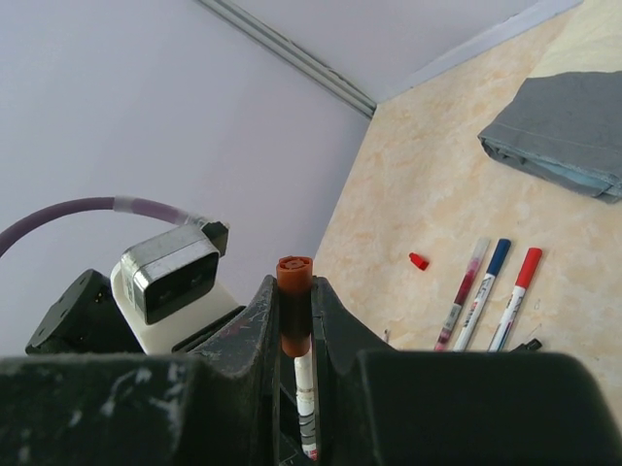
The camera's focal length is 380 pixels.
How far does the camera sit from the spot at pixel (441, 161)? Measure in centimetres.
approx. 58 centimetres

What's the camera's distance to the spot at pixel (587, 204)? Measure in centimetres.
approx. 35 centimetres

How far is the spot at pixel (224, 121) from me, looking through this camera? Measure in centimetres.
approx. 80 centimetres

Distance, the spot at pixel (441, 161) to the spot at pixel (241, 274)? Measure in centimetres.
approx. 47 centimetres

From where this photo was taken, how far away is the spot at pixel (241, 274)? Measure in centimetres.
approx. 82 centimetres

